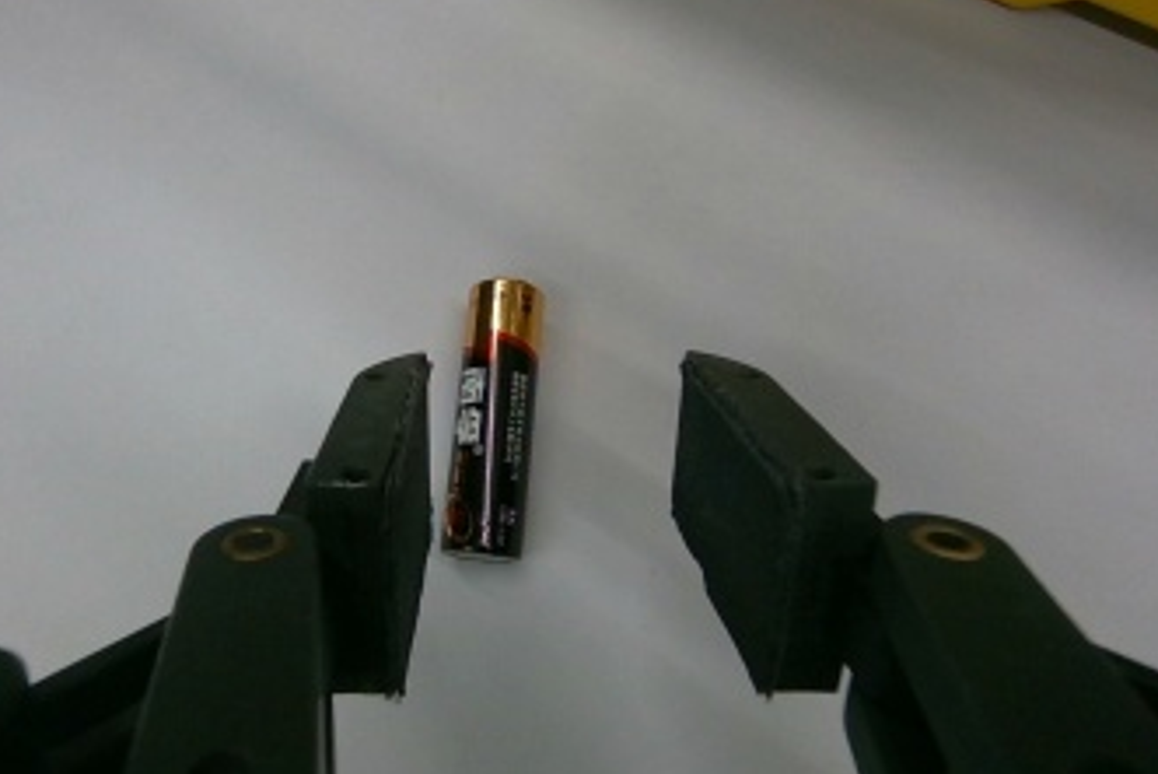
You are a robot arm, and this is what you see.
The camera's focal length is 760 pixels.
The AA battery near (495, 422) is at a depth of 5.2 in.
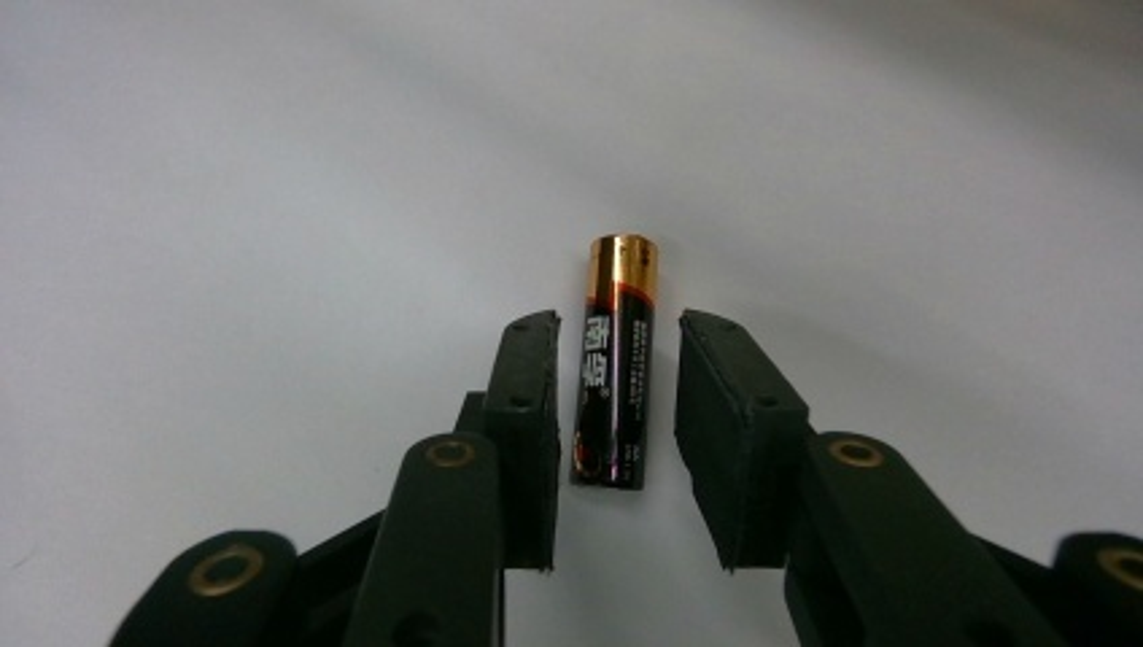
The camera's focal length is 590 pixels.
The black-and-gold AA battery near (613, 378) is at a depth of 4.3 in.
